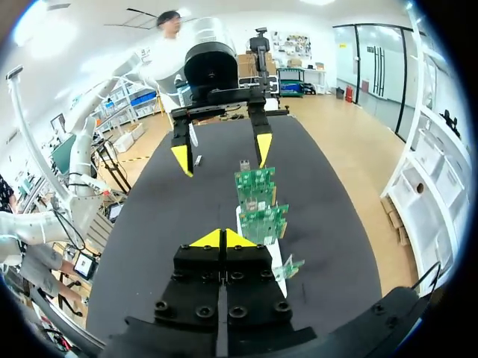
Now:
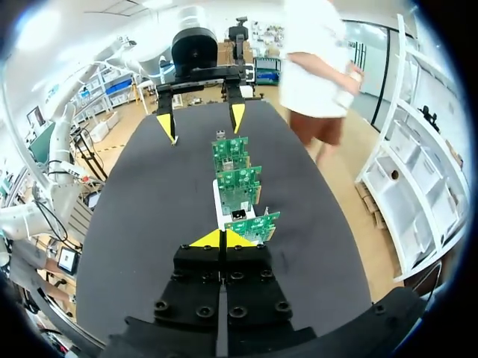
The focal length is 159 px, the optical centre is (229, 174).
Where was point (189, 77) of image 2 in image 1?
[207, 101]
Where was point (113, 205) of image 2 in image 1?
[133, 224]
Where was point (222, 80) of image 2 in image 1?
[246, 103]
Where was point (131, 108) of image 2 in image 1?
[157, 120]
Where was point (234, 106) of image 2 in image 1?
[259, 136]
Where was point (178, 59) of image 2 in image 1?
[193, 79]
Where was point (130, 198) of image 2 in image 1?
[150, 219]
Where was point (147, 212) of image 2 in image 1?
[167, 235]
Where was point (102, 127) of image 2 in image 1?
[127, 138]
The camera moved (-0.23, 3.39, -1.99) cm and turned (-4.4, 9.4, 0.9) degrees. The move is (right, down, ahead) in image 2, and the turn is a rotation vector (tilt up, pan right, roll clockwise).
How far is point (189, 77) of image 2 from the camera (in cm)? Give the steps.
Same point in image 1: (207, 101)
Lens distortion: too large to triangulate
Estimated depth ≈ 21.4 cm
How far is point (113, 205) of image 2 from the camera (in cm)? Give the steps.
Same point in image 1: (133, 224)
Lens distortion: too large to triangulate
Estimated depth ≈ 35.8 cm
